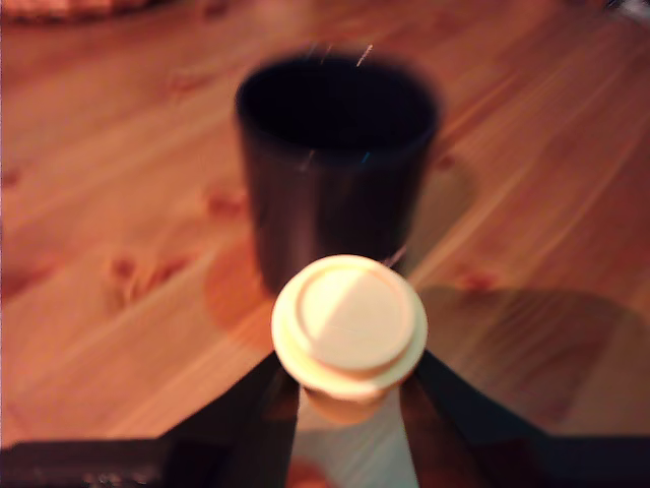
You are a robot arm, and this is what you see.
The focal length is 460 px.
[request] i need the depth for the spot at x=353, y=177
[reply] around 16.2 cm
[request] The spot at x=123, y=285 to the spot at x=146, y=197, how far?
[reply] around 6.6 cm
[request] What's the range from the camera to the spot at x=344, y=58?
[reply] around 21.0 cm
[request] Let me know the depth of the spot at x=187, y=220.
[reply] around 27.0 cm
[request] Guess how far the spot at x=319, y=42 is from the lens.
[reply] around 42.9 cm
